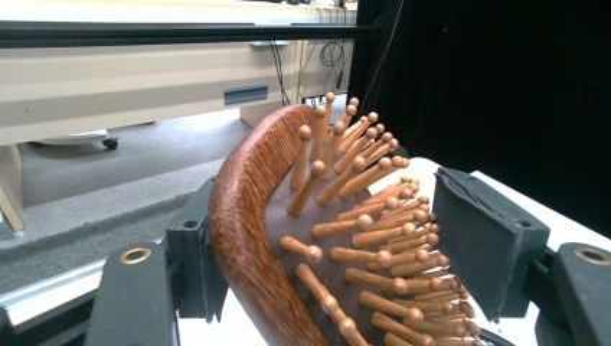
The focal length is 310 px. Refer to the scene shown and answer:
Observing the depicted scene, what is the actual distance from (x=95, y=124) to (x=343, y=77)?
112.2 centimetres

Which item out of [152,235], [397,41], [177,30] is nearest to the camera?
[177,30]

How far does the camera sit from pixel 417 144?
148.8 cm

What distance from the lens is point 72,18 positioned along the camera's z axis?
0.875 m

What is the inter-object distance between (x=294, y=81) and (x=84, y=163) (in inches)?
41.35

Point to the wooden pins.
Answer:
(365, 222)

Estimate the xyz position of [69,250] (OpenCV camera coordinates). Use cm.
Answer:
(-78.5, 25.6, 103.1)

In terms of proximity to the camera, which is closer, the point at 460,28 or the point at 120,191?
the point at 460,28

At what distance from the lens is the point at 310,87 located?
156.7 cm

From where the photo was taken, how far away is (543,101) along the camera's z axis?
1.020m

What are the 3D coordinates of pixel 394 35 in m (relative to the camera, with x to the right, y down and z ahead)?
(0.338, -0.530, 1.197)

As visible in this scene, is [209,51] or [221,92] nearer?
[209,51]

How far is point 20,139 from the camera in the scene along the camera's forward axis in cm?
97.9

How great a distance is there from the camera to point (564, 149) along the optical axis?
100.5cm

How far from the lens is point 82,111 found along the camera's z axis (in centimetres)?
104.1

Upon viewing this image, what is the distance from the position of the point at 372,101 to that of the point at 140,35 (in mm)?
903

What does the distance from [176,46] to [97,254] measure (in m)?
0.758

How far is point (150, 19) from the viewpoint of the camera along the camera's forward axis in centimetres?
99.4
